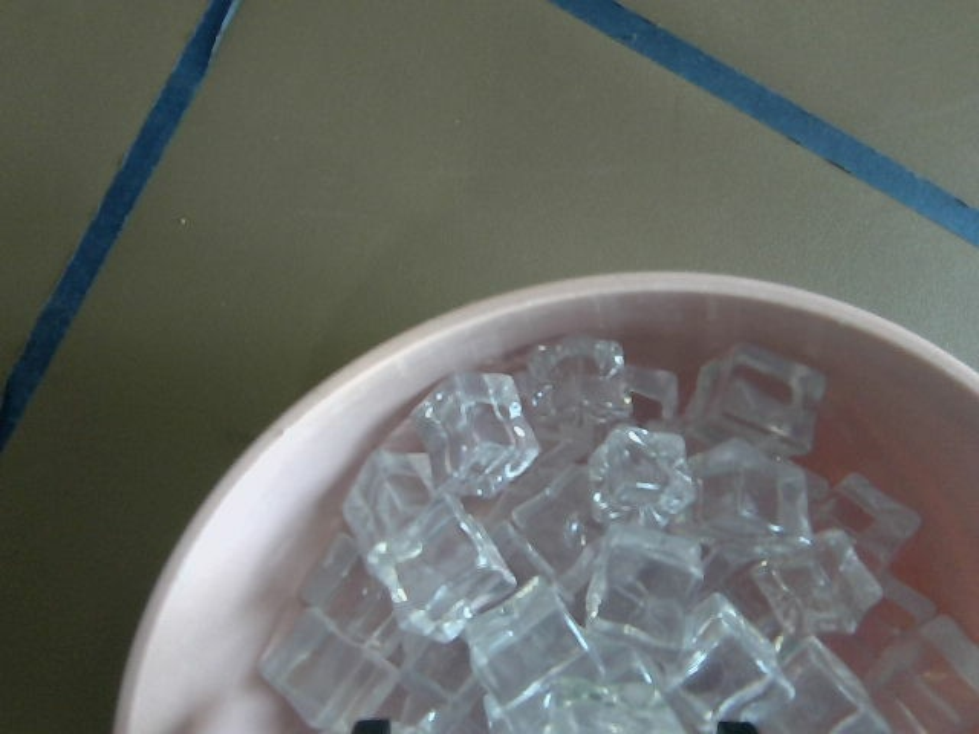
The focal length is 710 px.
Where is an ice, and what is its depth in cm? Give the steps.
Position in the image: (474, 428)
Opposite edges: (429, 452), (523, 416)
Size in pixels = sqrt((523 - 429)^2 + (452 - 416)^2) = 101 px
Physical size ≈ 2.5 cm
Depth = focal length * physical size / size in pixels = 710 * 2.5 / 101 = 17.6 cm
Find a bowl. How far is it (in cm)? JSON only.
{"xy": [898, 416], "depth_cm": 15.1}
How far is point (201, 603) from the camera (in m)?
0.14
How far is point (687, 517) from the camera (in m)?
0.17
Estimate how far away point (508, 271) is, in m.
0.22
